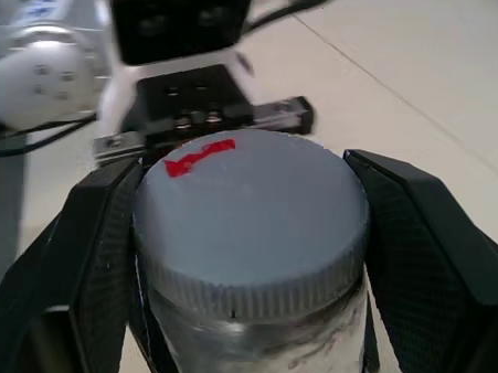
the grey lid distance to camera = 0.082 m.
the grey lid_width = 0.043 m.
